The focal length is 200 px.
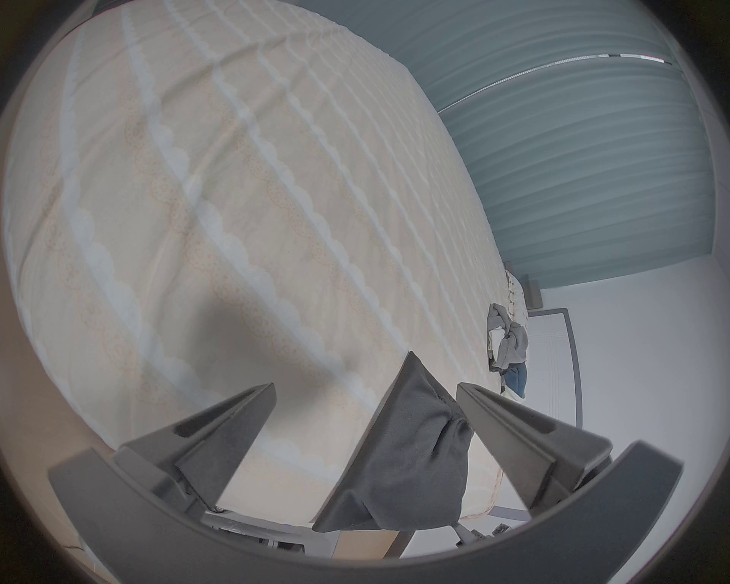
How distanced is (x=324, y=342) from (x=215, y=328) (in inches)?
3.18

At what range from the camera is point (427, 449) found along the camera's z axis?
8.36 inches

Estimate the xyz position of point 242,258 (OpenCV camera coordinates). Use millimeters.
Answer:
(-80, -22, 118)

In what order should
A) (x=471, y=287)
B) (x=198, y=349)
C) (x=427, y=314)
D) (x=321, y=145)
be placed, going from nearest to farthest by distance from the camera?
(x=198, y=349)
(x=321, y=145)
(x=427, y=314)
(x=471, y=287)

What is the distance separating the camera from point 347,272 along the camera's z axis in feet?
0.60

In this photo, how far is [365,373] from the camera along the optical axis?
180mm

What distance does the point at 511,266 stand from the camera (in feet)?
5.02

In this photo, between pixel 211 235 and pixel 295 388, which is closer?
pixel 211 235

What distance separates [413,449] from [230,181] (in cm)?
31.9

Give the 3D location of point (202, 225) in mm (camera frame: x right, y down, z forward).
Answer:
(-102, -43, 100)

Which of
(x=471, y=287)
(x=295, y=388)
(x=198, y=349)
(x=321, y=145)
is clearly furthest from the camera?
(x=471, y=287)

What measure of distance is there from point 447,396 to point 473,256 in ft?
1.43

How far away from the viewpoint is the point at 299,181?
0.517 ft

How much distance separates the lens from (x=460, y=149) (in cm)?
110.2

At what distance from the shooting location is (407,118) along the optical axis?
394mm

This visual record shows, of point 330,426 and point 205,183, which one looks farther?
point 330,426

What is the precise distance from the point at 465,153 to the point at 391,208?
137.1cm

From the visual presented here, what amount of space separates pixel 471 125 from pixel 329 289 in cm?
153.9

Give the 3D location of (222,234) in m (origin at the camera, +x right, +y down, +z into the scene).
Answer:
(-0.092, -0.038, 0.110)

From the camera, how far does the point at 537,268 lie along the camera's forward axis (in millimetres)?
1397

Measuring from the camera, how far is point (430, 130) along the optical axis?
0.55 metres

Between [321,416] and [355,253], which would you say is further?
[355,253]

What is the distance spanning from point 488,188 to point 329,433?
165.3 cm
